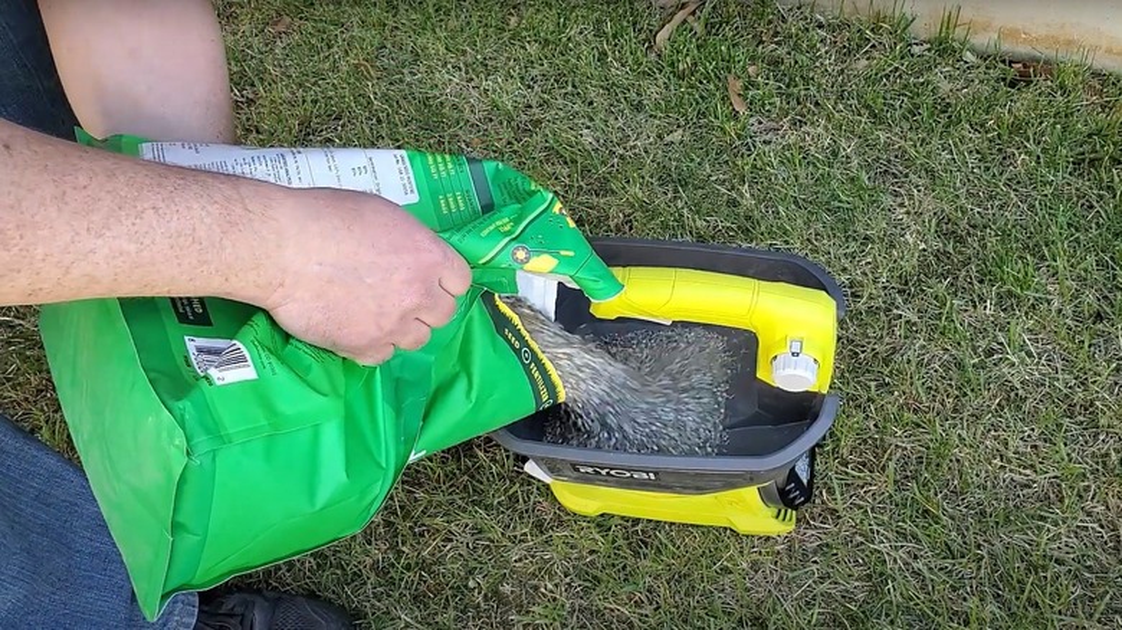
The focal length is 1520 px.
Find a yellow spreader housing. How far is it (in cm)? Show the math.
Location: (758, 400)
Edge pixels: (629, 515), (790, 256)
Apparent size = √((790 - 629)² + (515 - 256)²) = 305 px
Actual size ≈ 21.3 cm
Depth = focal length · actual size / apparent size = 1520 · 21.3 / 305 = 106.2 cm
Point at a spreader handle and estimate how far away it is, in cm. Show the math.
Location: (735, 308)
Edge pixels: (617, 276), (833, 337)
Apparent size = √((833 - 617)² + (337 - 276)²) = 224 px
Actual size ≈ 15.1 cm
Depth = focal length · actual size / apparent size = 1520 · 15.1 / 224 = 102.5 cm
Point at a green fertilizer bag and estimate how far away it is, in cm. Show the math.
Location: (291, 406)
Edge pixels: (97, 492), (571, 220)
Apparent size = √((571 - 97)² + (492 - 220)²) = 546 px
Actual size ≈ 31.5 cm
Depth = focal length · actual size / apparent size = 1520 · 31.5 / 546 = 87.7 cm
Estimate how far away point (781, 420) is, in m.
1.078
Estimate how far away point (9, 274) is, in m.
0.737
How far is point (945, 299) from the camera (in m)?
1.227
